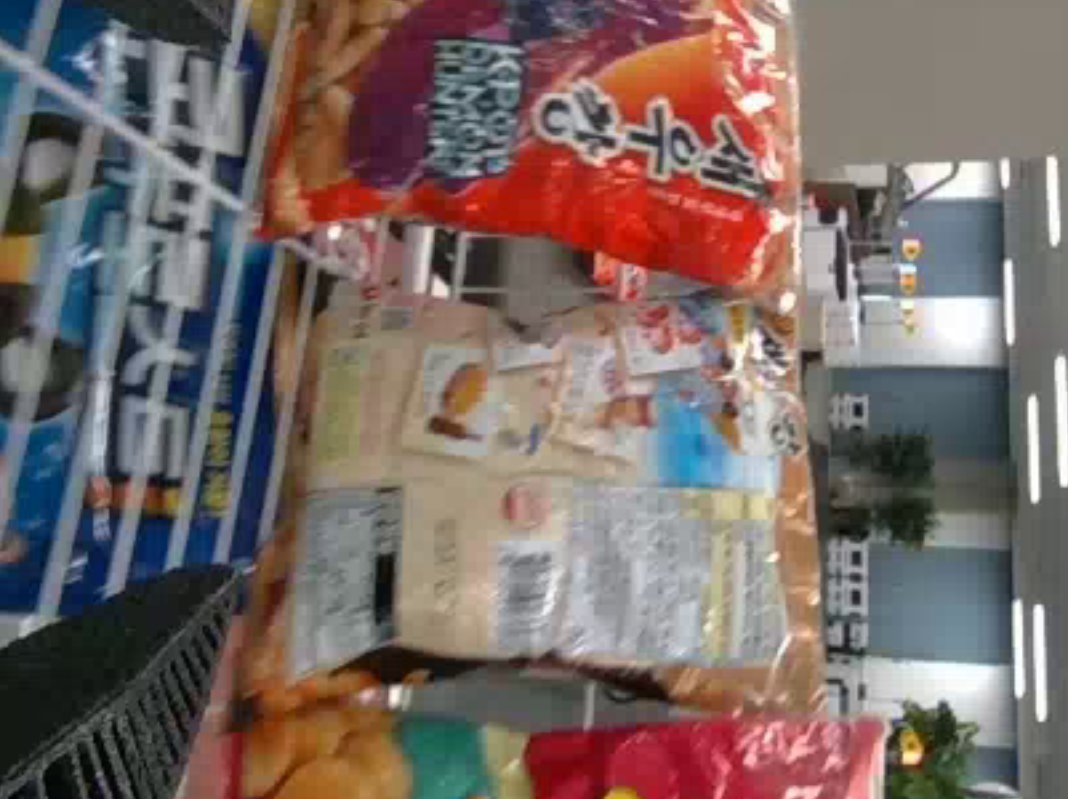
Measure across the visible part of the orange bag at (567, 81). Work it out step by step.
Real size ≈ 18.9 cm
Opposite edges: (297, 49), (794, 109)
Size in pixels = √((794 − 297)² + (109 − 49)²) = 501 px
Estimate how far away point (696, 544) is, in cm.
36.4
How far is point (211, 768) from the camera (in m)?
0.34
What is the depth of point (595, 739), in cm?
35.4
